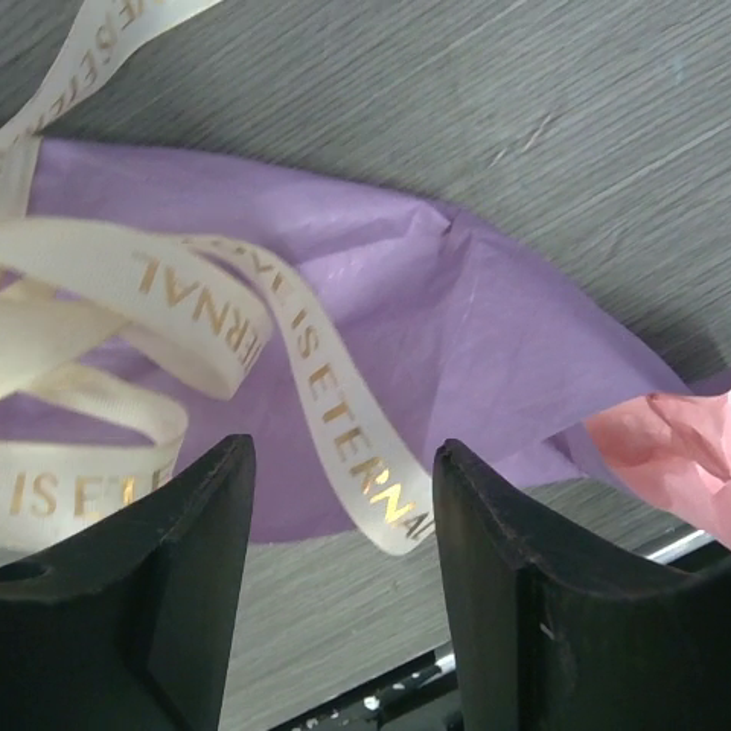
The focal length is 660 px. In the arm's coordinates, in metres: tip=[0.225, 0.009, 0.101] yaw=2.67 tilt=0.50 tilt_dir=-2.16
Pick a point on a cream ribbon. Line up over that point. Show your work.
Cream ribbon: pixel (12, 494)
Where the gripper would land: (337, 430)
Error right in the picture: about -0.072 m
Error up in the picture: about -0.005 m
Picture right, in the arm's axes = (cos(yaw), sin(yaw)) = (cos(2.67), sin(2.67)) = (-0.891, 0.454)
Picture up, in the arm's axes = (-sin(yaw), cos(yaw)) = (-0.454, -0.891)
Move = error right * picture right + error up * picture up = -0.072 * (-0.891, 0.454) + (-0.005) * (-0.454, -0.891) = (0.066, -0.028) m
Target = tip + move = (0.225, 0.009) + (0.066, -0.028) = (0.291, -0.019) m
Length of the move = sqrt(0.066^2 + (-0.028)^2) = 0.072 m
Lined up to begin with (within 0.02 m)? 0.072 >= 0.02, so no
